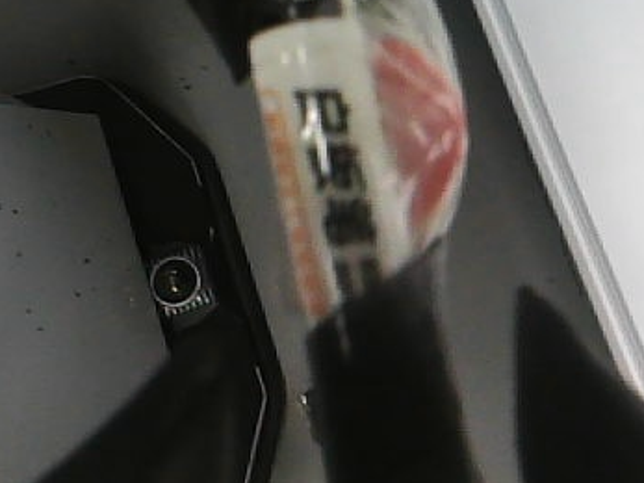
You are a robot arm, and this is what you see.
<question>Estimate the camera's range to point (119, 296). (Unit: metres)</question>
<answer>0.838 metres or so.</answer>
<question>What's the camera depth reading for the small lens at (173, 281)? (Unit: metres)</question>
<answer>0.924 metres from the camera.</answer>
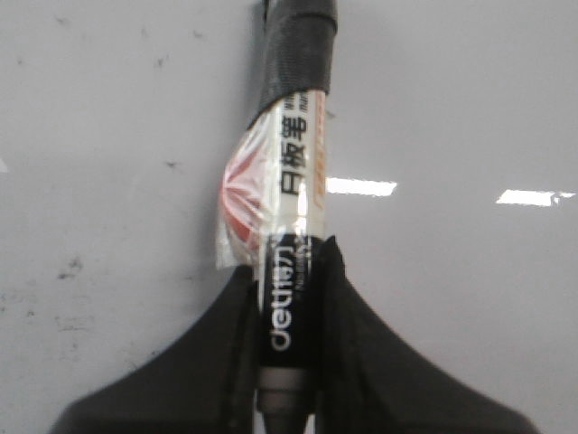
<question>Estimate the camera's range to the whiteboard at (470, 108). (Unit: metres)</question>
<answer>0.158 metres or so.</answer>
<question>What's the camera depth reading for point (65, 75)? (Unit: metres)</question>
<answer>0.135 metres from the camera.</answer>
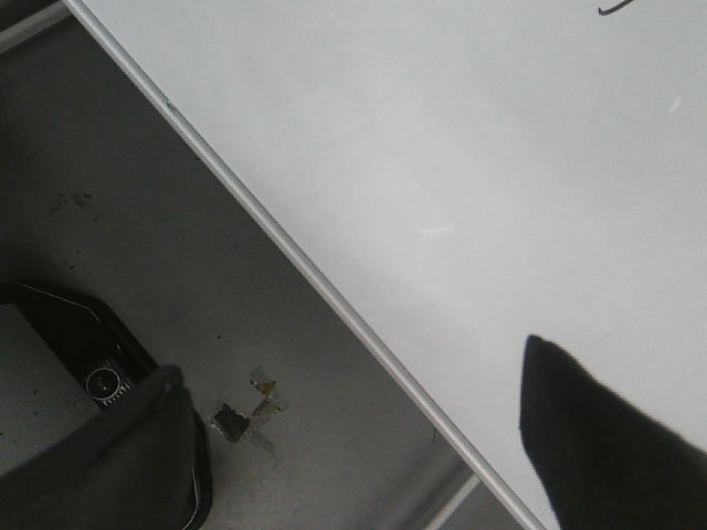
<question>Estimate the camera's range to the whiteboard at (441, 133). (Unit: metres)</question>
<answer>0.350 metres or so.</answer>
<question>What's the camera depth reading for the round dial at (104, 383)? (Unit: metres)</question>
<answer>0.859 metres from the camera.</answer>
